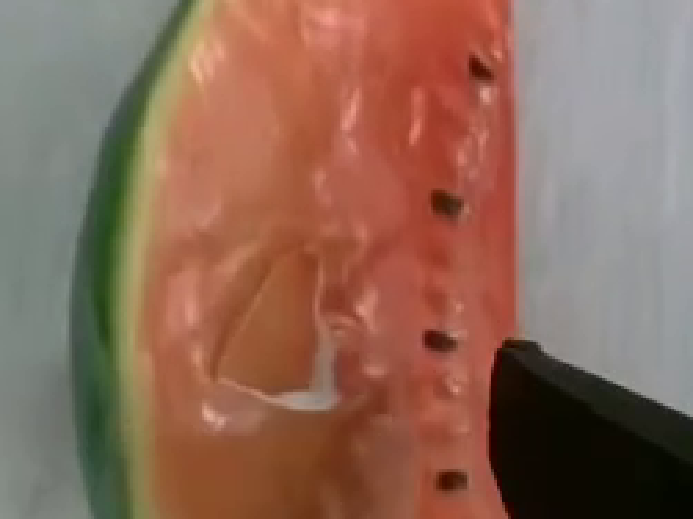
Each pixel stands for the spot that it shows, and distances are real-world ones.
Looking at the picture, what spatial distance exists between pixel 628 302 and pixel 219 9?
8.0 centimetres

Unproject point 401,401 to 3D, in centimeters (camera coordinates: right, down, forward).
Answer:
(0.6, 1.9, 12.3)

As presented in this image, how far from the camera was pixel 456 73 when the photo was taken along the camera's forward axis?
0.130 meters

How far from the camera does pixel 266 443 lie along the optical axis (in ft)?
0.376

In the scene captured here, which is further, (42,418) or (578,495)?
(42,418)

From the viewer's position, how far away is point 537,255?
0.504 feet

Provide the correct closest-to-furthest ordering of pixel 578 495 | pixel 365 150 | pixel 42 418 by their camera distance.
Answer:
pixel 578 495
pixel 365 150
pixel 42 418

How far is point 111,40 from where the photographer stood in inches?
6.09

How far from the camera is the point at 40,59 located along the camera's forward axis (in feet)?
0.506

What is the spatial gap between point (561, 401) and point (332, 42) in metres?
0.055

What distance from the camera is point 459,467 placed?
127 mm

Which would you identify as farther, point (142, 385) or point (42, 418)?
point (42, 418)

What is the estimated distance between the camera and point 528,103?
0.155m

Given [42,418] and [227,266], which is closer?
[227,266]

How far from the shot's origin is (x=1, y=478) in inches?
5.84

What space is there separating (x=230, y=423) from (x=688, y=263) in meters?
0.081

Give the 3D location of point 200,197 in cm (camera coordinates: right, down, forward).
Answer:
(-1.8, -0.8, 11.1)

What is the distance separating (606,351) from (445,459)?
40 mm

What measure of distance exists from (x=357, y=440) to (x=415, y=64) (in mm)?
51

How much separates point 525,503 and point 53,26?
0.363 ft

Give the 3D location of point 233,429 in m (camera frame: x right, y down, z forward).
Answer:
(-0.014, 0.021, 0.113)

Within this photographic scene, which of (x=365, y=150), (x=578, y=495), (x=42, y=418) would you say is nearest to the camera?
(x=578, y=495)

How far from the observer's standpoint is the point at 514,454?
4.17 inches
